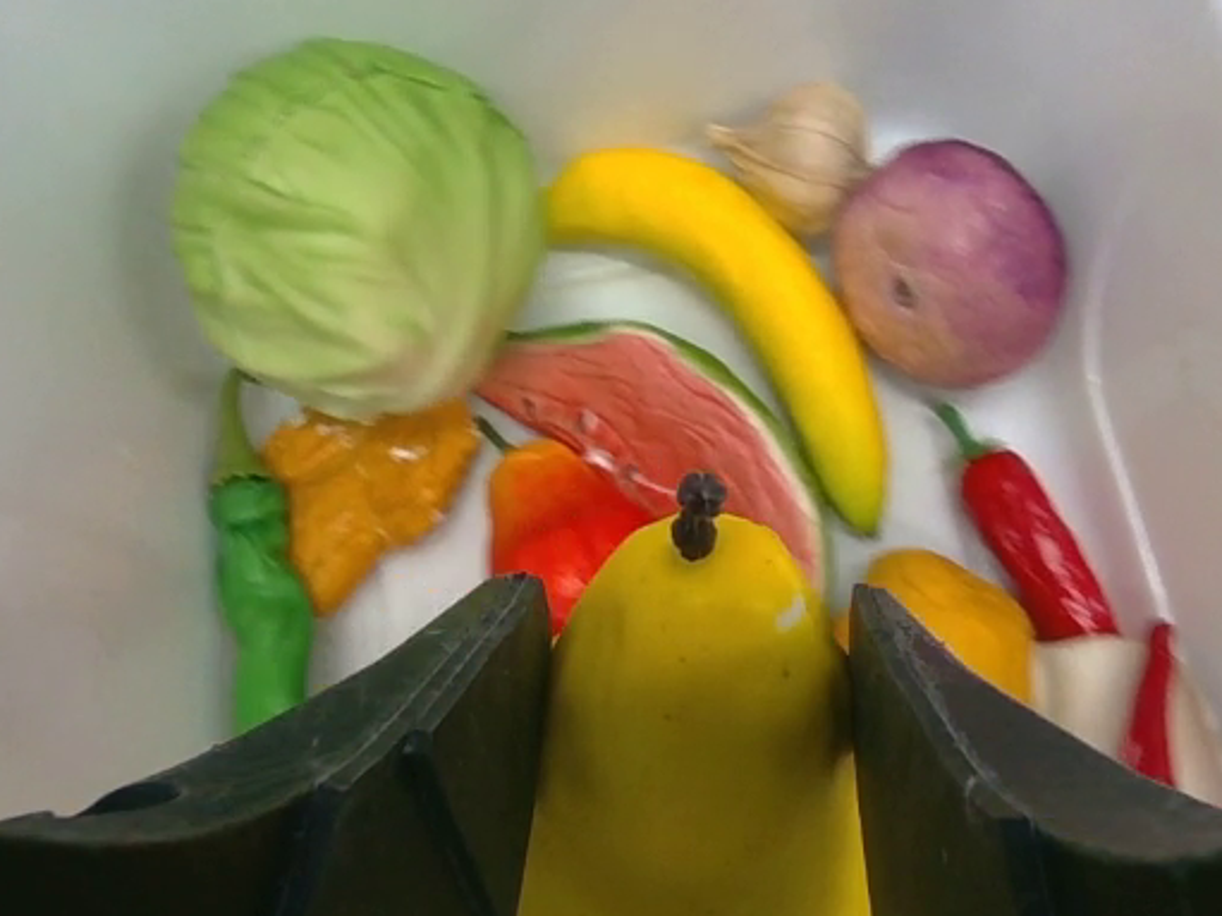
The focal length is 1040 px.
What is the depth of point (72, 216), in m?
0.261
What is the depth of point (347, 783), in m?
0.076
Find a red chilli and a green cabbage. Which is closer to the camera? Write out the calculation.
Red chilli: pixel (1015, 515), depth: about 31.9 cm
Green cabbage: pixel (359, 223), depth: about 26.1 cm
Compare the depths: 26.1 < 31.9
Closer: green cabbage
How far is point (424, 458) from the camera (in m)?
0.318
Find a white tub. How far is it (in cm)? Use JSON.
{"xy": [20, 32], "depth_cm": 23.4}
